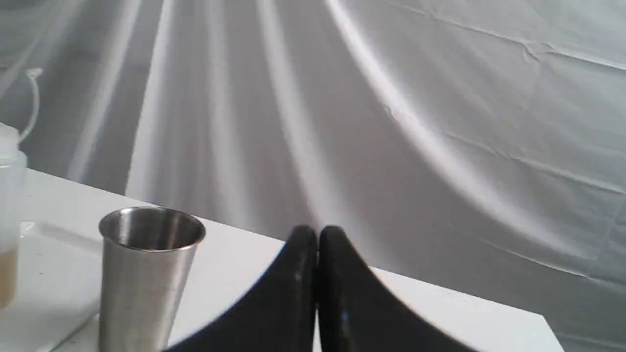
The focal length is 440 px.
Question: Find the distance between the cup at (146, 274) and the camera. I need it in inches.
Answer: 13.7

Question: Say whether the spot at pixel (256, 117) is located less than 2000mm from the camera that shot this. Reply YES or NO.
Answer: YES

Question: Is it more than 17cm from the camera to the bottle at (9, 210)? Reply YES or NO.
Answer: YES

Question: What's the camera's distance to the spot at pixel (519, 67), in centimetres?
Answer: 77.3

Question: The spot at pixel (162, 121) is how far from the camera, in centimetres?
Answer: 80.3

